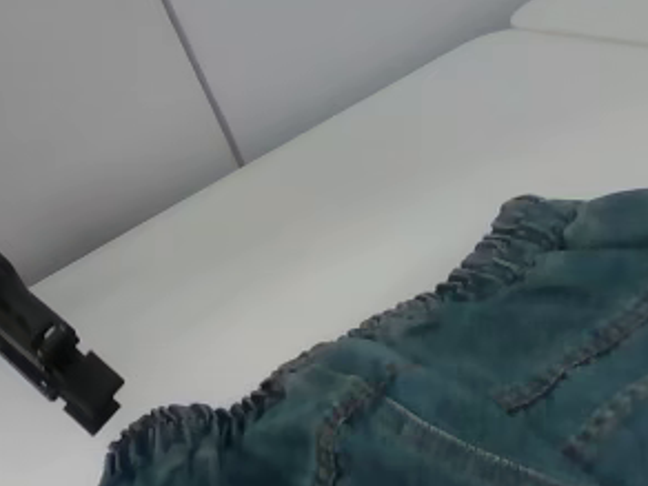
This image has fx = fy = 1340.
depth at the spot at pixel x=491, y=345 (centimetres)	53.8
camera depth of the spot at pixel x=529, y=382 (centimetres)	50.5
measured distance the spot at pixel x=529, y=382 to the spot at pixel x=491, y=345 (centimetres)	3.6
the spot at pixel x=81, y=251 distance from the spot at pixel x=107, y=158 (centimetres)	6.5
